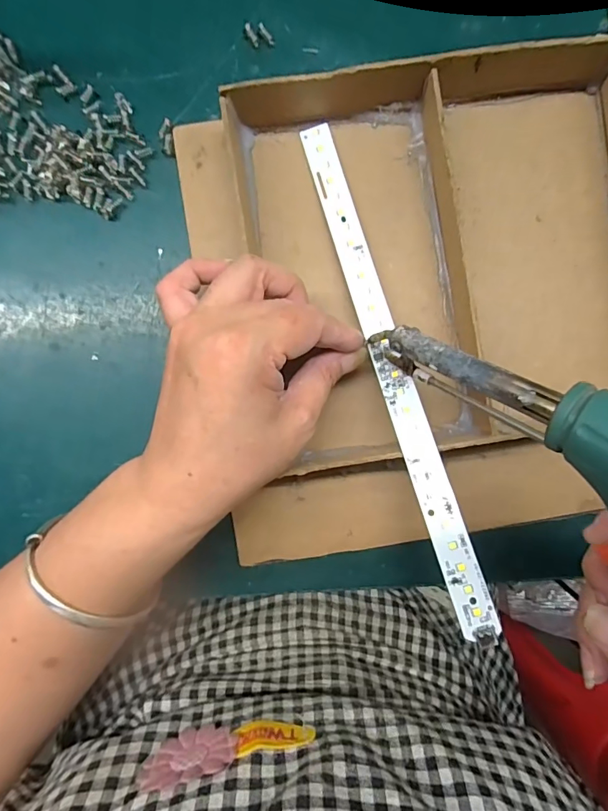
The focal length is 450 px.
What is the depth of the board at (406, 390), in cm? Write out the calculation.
Edges: (308, 129), (484, 639)
Physical size ≈ 28.2 cm
Size in pixels = √((484 − 308)² + (639 − 129)²) = 540 px
Depth = focal length × physical size ÷ size in pixels = 450 × 28.2 ÷ 540 = 23.5 cm
